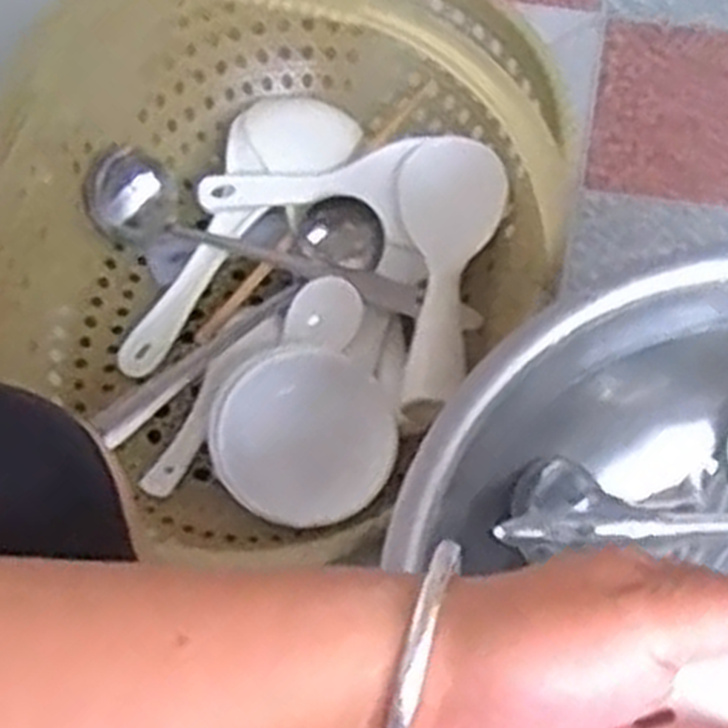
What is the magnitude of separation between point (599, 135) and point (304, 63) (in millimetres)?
293

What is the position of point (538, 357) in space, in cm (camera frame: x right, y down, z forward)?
(8.1, -0.3, 56.1)

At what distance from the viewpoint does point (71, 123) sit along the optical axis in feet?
2.321

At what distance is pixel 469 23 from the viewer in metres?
0.743

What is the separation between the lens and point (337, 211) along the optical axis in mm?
734

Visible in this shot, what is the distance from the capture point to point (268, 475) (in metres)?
0.658

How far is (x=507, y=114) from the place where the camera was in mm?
592

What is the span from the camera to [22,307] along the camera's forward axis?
2.220ft

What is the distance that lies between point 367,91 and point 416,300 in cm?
18.5

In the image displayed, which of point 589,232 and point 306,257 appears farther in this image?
point 589,232

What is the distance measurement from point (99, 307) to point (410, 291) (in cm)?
19.2

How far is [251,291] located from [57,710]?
45.0cm

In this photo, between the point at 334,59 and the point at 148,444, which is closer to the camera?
the point at 148,444

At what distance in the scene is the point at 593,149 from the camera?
97.8cm

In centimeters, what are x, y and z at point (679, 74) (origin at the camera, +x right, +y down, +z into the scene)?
(26.8, -24.6, 100.8)

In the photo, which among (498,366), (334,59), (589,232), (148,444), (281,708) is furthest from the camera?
(589,232)

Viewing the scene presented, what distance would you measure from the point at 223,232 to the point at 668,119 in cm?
42.5

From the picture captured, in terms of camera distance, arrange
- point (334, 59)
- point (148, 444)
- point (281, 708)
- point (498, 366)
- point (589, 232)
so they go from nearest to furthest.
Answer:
1. point (281, 708)
2. point (498, 366)
3. point (148, 444)
4. point (334, 59)
5. point (589, 232)

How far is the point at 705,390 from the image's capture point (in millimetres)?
614

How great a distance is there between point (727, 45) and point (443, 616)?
832mm

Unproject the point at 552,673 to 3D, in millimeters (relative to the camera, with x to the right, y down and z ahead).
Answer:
(47, 78, 305)

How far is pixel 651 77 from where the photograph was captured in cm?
100.8

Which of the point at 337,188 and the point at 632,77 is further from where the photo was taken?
the point at 632,77
